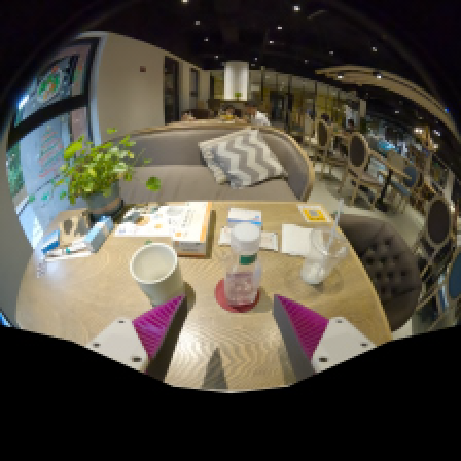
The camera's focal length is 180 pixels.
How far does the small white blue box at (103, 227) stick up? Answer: 40 millimetres
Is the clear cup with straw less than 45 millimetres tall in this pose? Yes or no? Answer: no
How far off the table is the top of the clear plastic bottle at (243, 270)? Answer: 166 millimetres
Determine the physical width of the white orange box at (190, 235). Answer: 74 millimetres
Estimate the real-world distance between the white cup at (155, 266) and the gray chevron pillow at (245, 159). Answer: 978 millimetres
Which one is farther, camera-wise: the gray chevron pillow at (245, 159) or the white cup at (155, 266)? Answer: the gray chevron pillow
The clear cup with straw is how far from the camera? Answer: 320 millimetres
